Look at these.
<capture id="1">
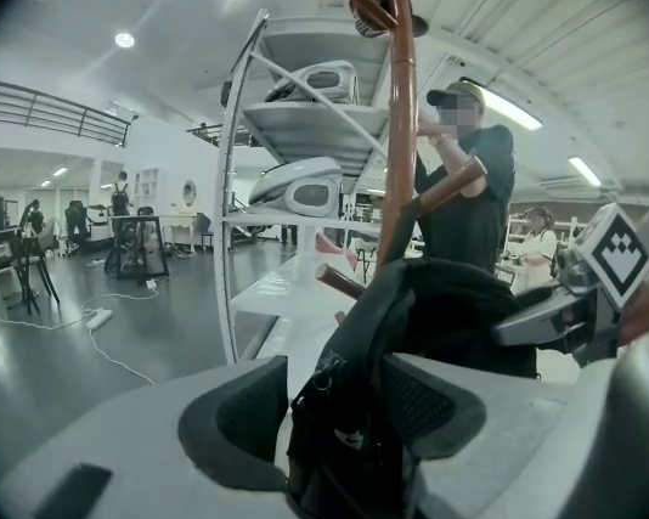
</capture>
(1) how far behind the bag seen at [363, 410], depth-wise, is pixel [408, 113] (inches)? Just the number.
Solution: 3.4
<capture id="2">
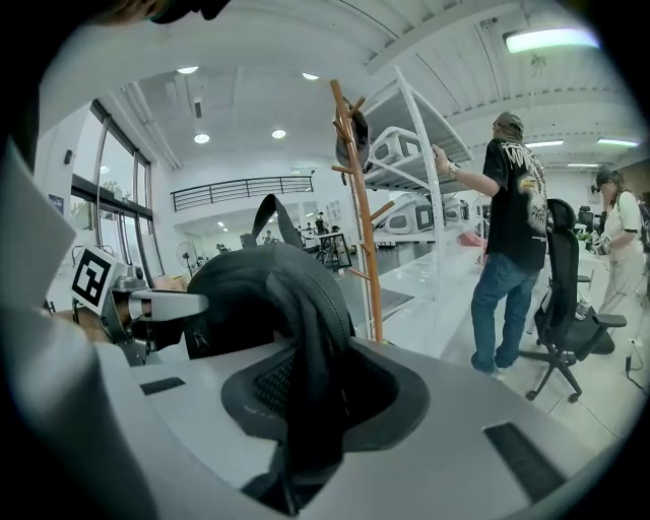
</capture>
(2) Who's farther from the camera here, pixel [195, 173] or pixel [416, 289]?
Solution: pixel [195, 173]
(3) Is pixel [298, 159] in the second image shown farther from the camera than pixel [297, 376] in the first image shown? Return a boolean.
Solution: true
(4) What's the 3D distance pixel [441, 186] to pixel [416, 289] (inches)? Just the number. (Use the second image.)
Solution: 46.2
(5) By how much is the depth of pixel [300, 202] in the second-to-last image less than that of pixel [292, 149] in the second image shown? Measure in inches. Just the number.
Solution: 183.7
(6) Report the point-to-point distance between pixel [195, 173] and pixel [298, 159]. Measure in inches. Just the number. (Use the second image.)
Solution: 161.8
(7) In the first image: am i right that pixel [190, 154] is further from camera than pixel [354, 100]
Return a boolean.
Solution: true
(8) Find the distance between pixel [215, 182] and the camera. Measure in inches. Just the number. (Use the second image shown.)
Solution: 179.9
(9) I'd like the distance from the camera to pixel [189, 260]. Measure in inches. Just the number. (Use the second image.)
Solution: 146.8
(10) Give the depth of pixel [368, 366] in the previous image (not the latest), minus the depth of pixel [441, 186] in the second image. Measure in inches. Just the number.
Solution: -46.6
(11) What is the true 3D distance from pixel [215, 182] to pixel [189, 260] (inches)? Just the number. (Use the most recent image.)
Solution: 119.5
